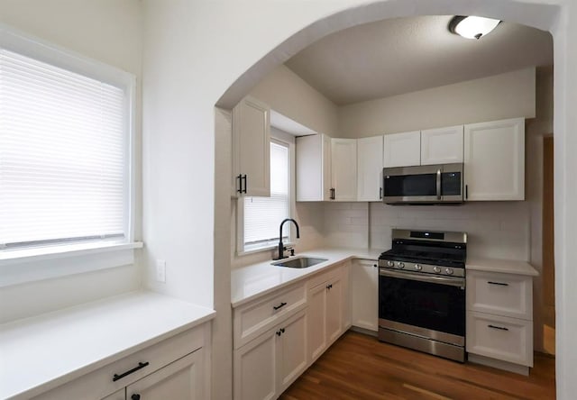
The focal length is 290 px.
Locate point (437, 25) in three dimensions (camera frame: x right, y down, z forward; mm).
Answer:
(1083, -1266, 2113)

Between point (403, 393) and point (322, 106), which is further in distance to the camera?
point (322, 106)

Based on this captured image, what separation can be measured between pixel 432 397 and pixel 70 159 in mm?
2890

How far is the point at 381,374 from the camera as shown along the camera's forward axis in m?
2.47

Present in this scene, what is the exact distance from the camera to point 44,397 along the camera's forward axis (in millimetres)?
947

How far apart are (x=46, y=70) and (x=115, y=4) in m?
0.61

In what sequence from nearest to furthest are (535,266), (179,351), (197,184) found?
(179,351), (197,184), (535,266)

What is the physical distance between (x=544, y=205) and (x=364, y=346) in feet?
8.23

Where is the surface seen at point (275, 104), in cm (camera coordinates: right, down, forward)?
(-12, -86, 262)

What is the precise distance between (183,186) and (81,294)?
79 cm

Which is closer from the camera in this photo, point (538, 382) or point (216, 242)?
point (216, 242)

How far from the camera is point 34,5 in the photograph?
1435 millimetres

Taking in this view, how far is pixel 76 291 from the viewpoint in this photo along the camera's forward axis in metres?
1.57

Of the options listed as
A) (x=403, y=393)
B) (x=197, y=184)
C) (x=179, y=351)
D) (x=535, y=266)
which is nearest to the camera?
(x=179, y=351)

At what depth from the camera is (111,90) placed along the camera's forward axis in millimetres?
1766

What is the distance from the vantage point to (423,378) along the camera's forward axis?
2.41m

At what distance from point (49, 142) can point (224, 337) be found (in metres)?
1.37

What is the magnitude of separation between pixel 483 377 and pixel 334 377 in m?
1.27

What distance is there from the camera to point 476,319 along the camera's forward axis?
2641 millimetres

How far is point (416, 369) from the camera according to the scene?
2541 millimetres

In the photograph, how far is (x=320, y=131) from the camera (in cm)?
339

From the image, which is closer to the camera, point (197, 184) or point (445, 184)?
point (197, 184)

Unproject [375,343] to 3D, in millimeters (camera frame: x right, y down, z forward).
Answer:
(896, 1481, 2998)
